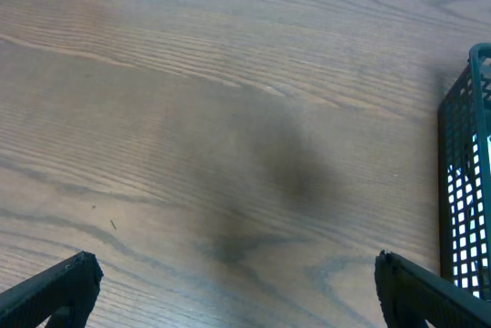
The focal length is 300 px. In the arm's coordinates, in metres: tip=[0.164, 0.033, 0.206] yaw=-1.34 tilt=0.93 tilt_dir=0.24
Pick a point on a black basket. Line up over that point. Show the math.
Black basket: pixel (481, 106)
Going straight down, the gripper lands at: (235, 300)
Gap right in the image ≈ 0.241 m
Gap up in the image ≈ 0.169 m
Image right, in the arm's axes = (cos(yaw), sin(yaw)) = (cos(-1.34), sin(-1.34)) = (0.229, -0.973)
Image up, in the arm's axes = (-sin(yaw), cos(yaw)) = (0.973, 0.229)
Move = gap right · image right + gap up · image up = 0.241 · (0.229, -0.973) + 0.169 · (0.973, 0.229) = (0.220, -0.196) m
Goal = tip + move = (0.164, 0.033) + (0.220, -0.196) = (0.384, -0.163) m
Length of the move = √(0.220² + (-0.196)²) = 0.295 m
Lined up to begin with (within 0.02 m)? 0.295 ≥ 0.02, so no
